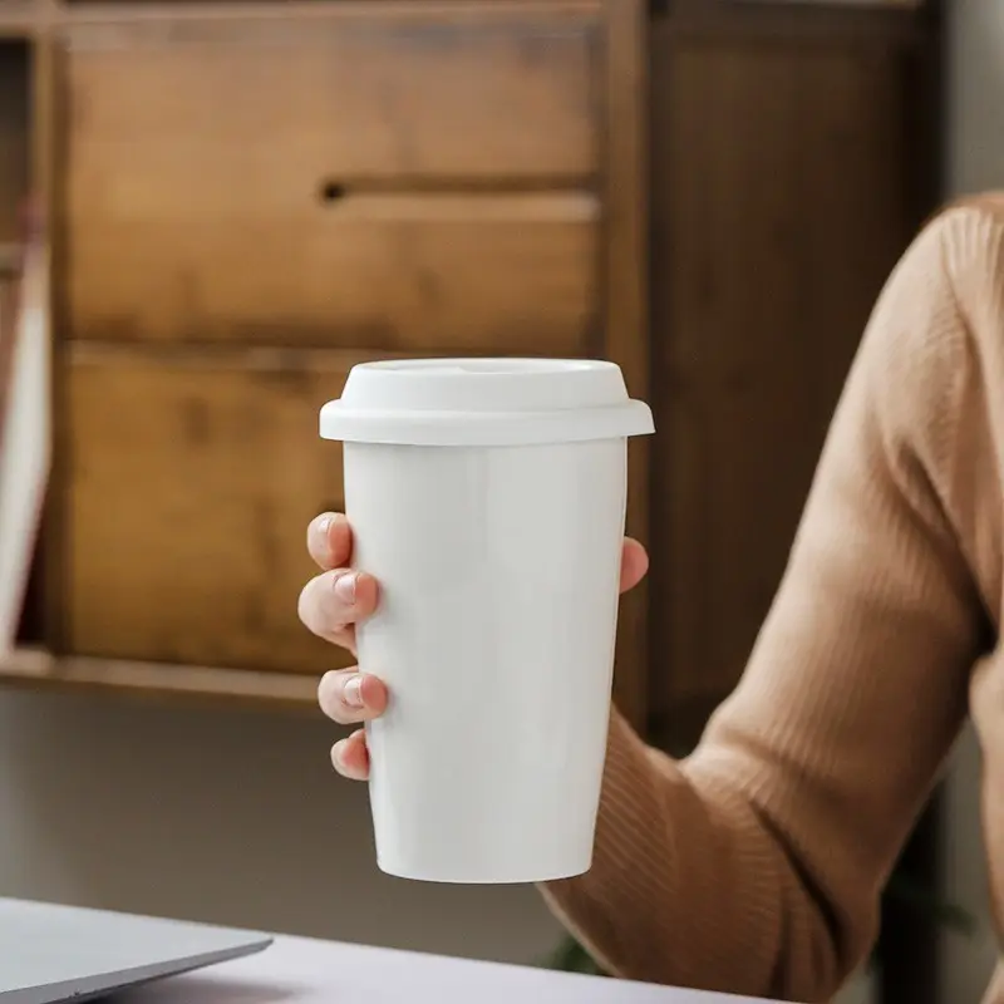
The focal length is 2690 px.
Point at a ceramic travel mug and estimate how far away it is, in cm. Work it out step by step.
Pixel: (490, 604)
Edge pixels: (486, 359), (490, 879)
Span in the image = sqrt((490 - 486)^2 + (879 - 359)^2) = 520 px
Actual span: about 15.5 cm
Distance from the camera = focal length * actual span / span in the image = 2690 * 15.5 / 520 = 80.2 cm
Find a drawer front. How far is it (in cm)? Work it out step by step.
Pixel: (335, 180)
Edge pixels: (68, 183), (595, 176)
Span in the image = sqrt((595 - 68)^2 + (183 - 176)^2) = 527 px
Actual span: about 34.3 cm
Distance from the camera = focal length * actual span / span in the image = 2690 * 34.3 / 527 = 175.1 cm
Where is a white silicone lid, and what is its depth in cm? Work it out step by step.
Pixel: (483, 402)
Edge pixels: (325, 404), (646, 404)
Span in the image = 646 - 325 = 321 px
Actual span: about 9.4 cm
Distance from the camera = focal length * actual span / span in the image = 2690 * 9.4 / 321 = 78.8 cm
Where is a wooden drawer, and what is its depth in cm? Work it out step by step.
Pixel: (196, 505)
Edge pixels: (181, 660), (211, 357)
Span in the image = sqrt((211 - 181)^2 + (660 - 357)^2) = 304 px
Actual span: about 20.8 cm
Distance from the camera = focal length * actual span / span in the image = 2690 * 20.8 / 304 = 184.1 cm
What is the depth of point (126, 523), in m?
1.863
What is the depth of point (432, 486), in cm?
78.8
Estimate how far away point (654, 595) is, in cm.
171.7
